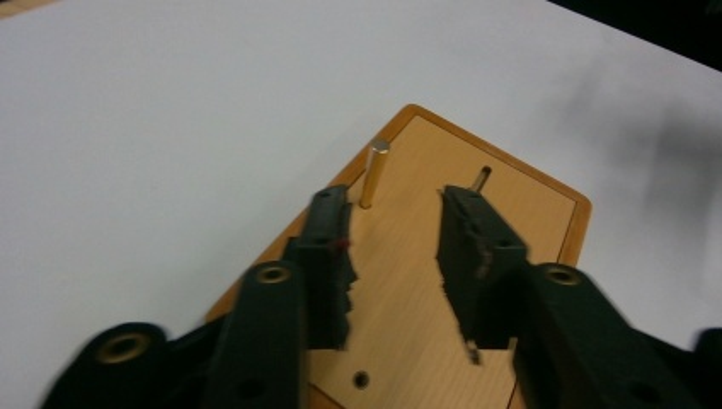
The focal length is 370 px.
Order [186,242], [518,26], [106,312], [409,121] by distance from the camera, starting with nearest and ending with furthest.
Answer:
[106,312] → [186,242] → [409,121] → [518,26]

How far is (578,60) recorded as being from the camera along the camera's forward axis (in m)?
0.34

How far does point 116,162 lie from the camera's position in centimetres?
19.8

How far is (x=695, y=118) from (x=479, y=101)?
198 mm

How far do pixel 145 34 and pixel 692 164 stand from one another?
1.356 ft

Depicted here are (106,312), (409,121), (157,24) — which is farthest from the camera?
(157,24)

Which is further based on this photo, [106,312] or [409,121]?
[409,121]

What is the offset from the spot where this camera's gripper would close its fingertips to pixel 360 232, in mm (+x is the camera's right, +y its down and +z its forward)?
(-10, 5, 57)

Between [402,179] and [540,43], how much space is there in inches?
9.99

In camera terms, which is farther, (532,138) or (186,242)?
(532,138)

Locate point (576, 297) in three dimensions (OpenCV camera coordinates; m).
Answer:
(0.036, 0.016, 0.062)

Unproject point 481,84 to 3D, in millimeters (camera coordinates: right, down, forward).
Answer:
(95, -95, 291)

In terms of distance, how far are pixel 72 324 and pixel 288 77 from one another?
190mm

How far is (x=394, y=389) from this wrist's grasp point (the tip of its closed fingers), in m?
0.06

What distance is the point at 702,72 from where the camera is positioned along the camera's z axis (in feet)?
1.18

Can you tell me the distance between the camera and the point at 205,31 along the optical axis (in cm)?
27.7

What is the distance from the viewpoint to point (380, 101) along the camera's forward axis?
0.26 meters

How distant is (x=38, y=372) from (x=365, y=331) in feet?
0.41

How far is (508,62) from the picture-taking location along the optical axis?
1.039ft

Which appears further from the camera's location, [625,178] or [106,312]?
[625,178]

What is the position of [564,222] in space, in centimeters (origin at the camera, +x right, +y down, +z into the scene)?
(10.6, 0.9, 19.2)

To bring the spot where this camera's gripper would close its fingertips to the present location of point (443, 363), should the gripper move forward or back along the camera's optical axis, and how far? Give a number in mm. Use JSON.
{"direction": "forward", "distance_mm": 30}

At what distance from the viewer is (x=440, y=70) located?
0.962ft

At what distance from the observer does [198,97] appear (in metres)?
0.23

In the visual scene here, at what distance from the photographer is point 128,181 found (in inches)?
7.58

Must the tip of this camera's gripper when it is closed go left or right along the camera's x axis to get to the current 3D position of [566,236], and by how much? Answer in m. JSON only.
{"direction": "right", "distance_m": 0.094}

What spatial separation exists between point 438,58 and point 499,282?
27.2 centimetres
